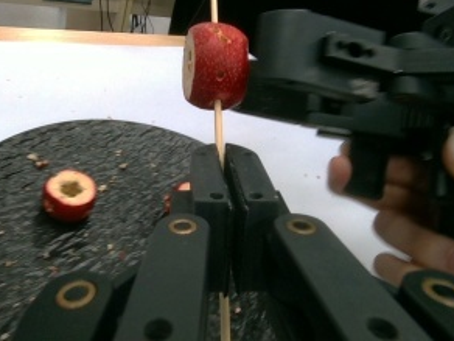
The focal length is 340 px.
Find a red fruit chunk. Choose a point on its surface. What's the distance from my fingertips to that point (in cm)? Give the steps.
Where the fingertips would meet: pixel (215, 173), depth ≈ 11.2 cm
Red fruit chunk: pixel (215, 61), depth ≈ 9.5 cm
Forward = object depth − fingertip depth = 9.5 − 11.2 = -1.7 cm
Right of the fingertips ≈ -0.2 cm
Down from the fingertips ≈ -3.3 cm
Total distance = √(forward² + right² + down²) = √((-1.7)² + (-0.2)² + (-3.3)²) = 3.7 cm
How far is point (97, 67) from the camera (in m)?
0.379
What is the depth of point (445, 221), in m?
0.135
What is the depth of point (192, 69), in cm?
10.0
